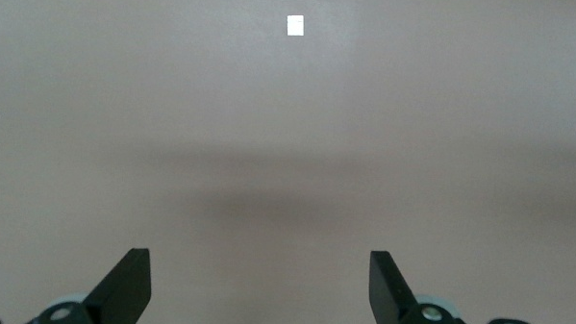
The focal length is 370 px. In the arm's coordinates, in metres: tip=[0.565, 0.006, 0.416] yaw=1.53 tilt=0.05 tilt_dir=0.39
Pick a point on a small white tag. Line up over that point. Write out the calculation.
Small white tag: at (295, 20)
Spot straight below the gripper: (272, 120)
Offset right in the picture ≈ 0.038 m
Offset up in the picture ≈ 0.152 m
Picture right, in the arm's axes = (cos(yaw), sin(yaw)) = (cos(1.53), sin(1.53)) = (0.041, 0.999)
Picture up, in the arm's axes = (-sin(yaw), cos(yaw)) = (-0.999, 0.041)
Move = offset right × picture right + offset up × picture up = 0.038 × (0.041, 0.999) + 0.152 × (-0.999, 0.041) = (-0.150, 0.044) m
Target = tip + move = (0.565, 0.006) + (-0.150, 0.044) = (0.415, 0.050) m
Length of the move = √((-0.150)² + 0.044²) = 0.156 m
Lined up to begin with (within 0.02 m)? 0.156 ≥ 0.02, so no
